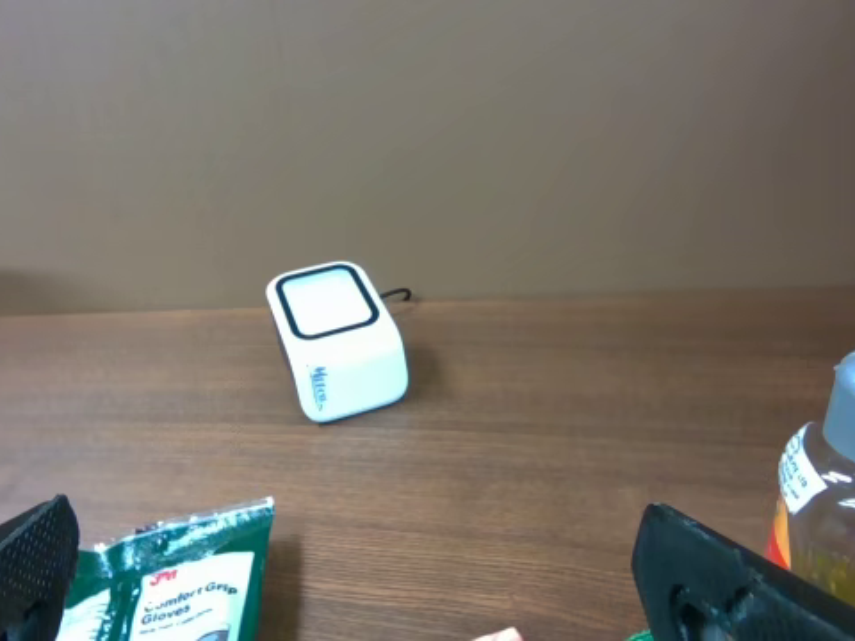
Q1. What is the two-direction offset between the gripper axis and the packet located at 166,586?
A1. left: 9.8 centimeters, down: 17.6 centimeters

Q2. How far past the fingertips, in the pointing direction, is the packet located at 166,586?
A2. 13.8 centimeters

